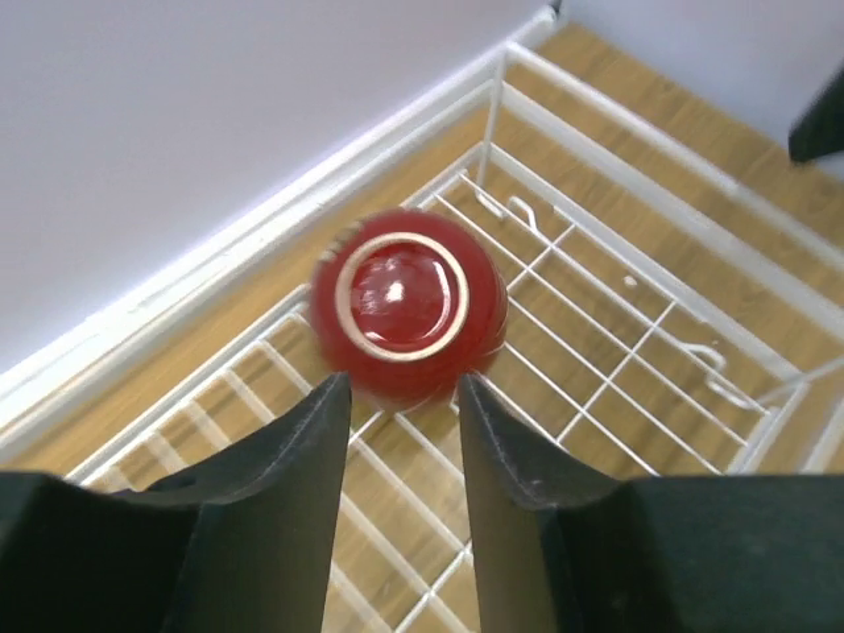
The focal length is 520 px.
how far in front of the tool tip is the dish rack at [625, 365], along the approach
approx. 0.128 m
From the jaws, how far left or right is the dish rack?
right: 0.148 m
